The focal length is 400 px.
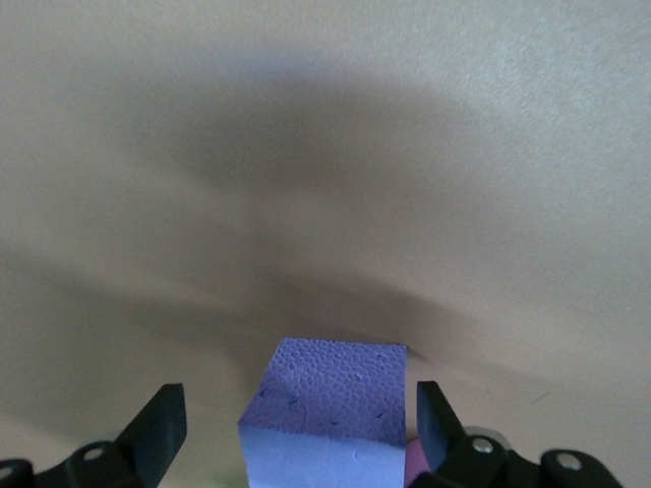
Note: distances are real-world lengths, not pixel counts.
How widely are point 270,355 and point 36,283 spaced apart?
0.132 metres

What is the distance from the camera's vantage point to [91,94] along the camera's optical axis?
165 millimetres

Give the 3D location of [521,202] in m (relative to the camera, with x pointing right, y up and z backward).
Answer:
(0.073, 0.016, -0.147)

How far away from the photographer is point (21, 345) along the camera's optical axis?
0.745 ft

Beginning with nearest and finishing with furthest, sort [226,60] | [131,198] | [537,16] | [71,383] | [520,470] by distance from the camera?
[520,470] < [537,16] < [226,60] < [131,198] < [71,383]

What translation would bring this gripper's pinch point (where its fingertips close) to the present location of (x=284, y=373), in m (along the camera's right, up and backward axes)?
(-0.007, 0.006, 0.000)

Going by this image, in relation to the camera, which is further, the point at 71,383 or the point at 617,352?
the point at 71,383

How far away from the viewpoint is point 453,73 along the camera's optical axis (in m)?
0.137

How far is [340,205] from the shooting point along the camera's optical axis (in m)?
0.161

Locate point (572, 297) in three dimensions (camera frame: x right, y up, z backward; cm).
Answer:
(9.8, -2.1, -15.6)

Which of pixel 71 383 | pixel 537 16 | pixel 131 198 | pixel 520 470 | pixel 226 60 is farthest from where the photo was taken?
pixel 71 383

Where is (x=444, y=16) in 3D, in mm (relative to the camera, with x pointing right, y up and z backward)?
(39, 77, -131)

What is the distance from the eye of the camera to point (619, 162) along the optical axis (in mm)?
136

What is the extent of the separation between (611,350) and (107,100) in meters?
0.234

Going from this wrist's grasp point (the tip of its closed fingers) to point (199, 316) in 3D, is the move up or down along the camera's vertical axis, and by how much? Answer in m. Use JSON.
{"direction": "up", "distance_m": 0.024}

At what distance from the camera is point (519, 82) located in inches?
5.26

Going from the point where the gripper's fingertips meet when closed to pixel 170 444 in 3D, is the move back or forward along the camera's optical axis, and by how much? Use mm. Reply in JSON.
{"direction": "back", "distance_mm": 29}

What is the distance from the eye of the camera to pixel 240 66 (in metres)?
0.149

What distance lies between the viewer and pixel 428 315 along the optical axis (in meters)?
0.171

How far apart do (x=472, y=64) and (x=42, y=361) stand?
0.270 metres

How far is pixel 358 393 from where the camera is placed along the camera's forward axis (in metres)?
0.150

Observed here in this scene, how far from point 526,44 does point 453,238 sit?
7.1cm

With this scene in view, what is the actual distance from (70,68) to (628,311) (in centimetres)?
24.7

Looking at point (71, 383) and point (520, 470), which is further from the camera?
point (71, 383)

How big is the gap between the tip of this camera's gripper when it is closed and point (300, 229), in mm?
67

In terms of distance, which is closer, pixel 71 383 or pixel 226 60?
pixel 226 60

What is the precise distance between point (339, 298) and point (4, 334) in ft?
0.661
